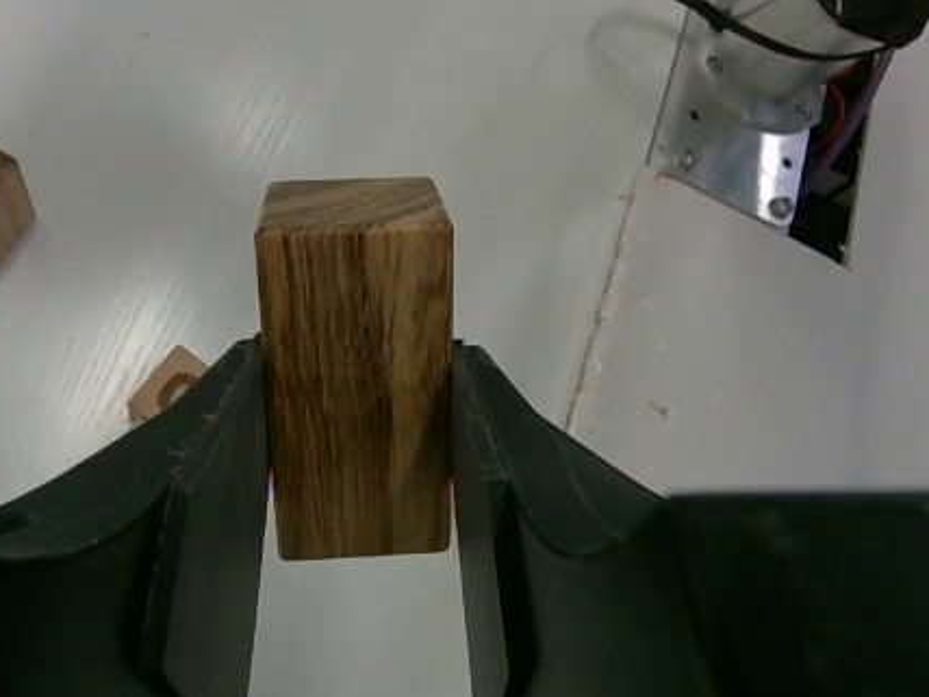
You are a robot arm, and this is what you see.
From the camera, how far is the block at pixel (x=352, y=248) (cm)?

The camera is separated from the block at pixel (x=352, y=248) by 12.9 cm.

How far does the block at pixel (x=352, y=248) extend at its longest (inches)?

The object referred to as the block at pixel (x=352, y=248) is roughly 2.5 in long.

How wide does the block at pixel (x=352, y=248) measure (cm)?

Edge to edge, the block at pixel (x=352, y=248) spans 2.9 cm.

